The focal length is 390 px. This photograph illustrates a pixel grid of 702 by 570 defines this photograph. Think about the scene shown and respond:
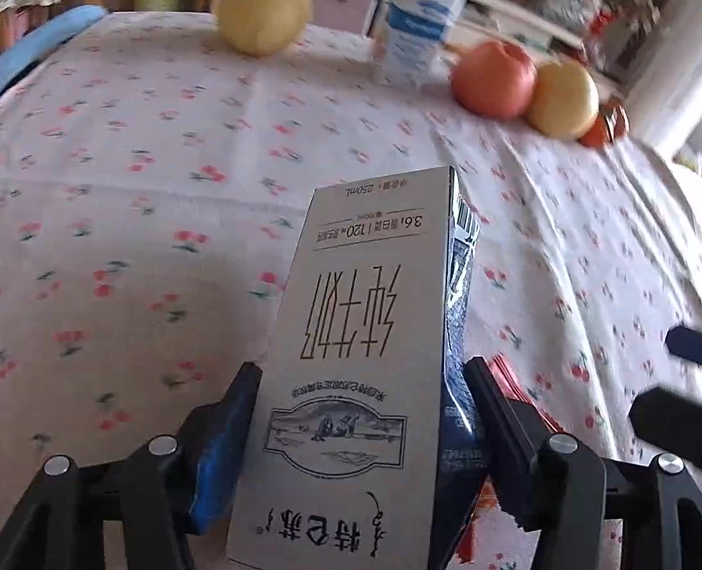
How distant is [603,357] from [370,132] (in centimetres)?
19.9

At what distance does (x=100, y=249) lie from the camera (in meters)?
0.144

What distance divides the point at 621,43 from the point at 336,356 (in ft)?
6.870

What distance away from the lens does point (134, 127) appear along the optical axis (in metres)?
0.191

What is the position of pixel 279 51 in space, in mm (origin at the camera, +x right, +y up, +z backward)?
(-63, 199, -288)

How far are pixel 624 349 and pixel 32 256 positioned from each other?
31.4cm

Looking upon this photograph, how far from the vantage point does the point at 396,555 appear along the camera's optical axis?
6.8cm

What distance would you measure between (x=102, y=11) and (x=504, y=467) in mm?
508

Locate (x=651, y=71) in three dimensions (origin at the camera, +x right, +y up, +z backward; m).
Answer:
(1.319, 0.923, -1.134)

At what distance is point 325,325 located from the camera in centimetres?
10.6

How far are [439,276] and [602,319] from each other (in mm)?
163

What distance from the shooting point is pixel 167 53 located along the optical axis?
25.2 centimetres

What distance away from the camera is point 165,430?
114 mm

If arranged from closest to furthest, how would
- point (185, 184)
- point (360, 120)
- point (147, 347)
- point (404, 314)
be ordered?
point (404, 314) → point (147, 347) → point (185, 184) → point (360, 120)

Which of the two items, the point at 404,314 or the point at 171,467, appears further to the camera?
the point at 404,314

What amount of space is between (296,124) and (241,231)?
9.7 cm

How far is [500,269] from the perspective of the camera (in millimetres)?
198

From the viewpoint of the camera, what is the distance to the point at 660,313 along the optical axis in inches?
8.72

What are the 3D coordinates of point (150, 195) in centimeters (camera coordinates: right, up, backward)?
(-9.7, 4.2, -16.7)

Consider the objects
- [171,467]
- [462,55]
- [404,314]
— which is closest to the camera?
[171,467]

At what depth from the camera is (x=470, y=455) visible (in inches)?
3.17

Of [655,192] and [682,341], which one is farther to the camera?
[655,192]

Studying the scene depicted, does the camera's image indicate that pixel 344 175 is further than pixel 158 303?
Yes
